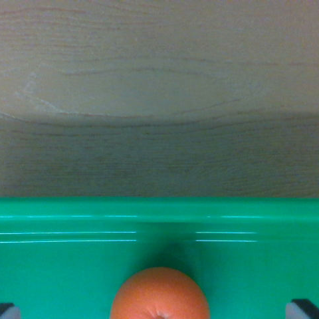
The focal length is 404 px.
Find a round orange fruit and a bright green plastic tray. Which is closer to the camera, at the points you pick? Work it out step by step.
Round orange fruit: at (160, 293), depth ≈ 27.4 cm
Bright green plastic tray: at (153, 210), depth ≈ 21.6 cm
Comparison: 21.6 < 27.4
Closer: bright green plastic tray
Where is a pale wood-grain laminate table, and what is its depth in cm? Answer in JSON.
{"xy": [153, 86], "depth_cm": 35.4}
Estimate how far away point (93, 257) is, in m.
0.34
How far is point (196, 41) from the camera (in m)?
0.36
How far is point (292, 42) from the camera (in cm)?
35.7
